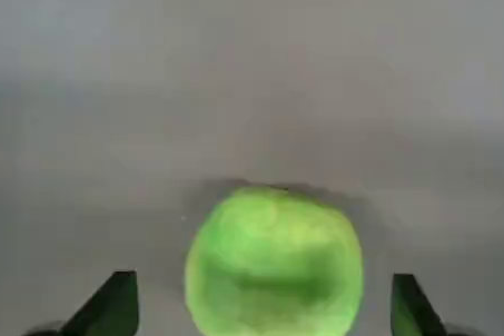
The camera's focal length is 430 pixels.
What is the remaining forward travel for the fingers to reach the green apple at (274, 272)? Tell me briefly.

To be level with the green apple at (274, 272), the gripper must still advance 20 mm.

